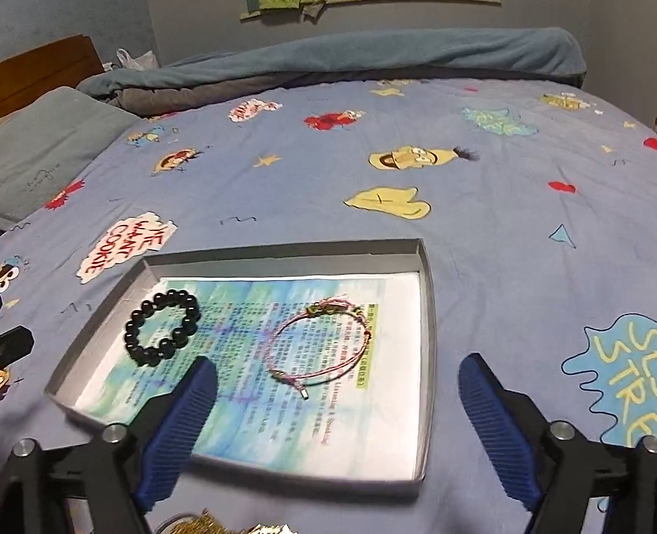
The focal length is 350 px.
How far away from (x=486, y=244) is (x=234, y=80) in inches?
40.32

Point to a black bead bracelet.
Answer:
(162, 329)

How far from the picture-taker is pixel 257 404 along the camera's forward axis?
224 mm

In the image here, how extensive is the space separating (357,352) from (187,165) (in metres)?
0.56

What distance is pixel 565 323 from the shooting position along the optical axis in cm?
22.1

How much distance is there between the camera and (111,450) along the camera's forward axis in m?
0.06

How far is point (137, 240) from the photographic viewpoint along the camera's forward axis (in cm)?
44.1

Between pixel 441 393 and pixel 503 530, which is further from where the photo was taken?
pixel 441 393

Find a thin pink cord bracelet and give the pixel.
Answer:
(319, 349)

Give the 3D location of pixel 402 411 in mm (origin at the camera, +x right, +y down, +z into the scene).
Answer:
(45, 89, 200)

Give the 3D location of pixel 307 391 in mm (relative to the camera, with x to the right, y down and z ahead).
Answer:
(-14, 83, 226)

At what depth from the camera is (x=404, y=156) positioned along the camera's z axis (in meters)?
0.50

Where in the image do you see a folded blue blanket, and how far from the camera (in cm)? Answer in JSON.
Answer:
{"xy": [368, 57], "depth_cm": 95.2}

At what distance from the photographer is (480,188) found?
39.4cm

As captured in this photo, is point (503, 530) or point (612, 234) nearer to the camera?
point (503, 530)

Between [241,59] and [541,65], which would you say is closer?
[541,65]

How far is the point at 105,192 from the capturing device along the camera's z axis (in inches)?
24.30

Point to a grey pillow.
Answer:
(36, 157)

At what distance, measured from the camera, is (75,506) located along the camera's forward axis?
0.16m

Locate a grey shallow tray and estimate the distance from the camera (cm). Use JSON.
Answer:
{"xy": [431, 329], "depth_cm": 20.9}

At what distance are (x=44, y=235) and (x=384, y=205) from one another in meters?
0.62

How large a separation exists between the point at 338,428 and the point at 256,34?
235.0cm
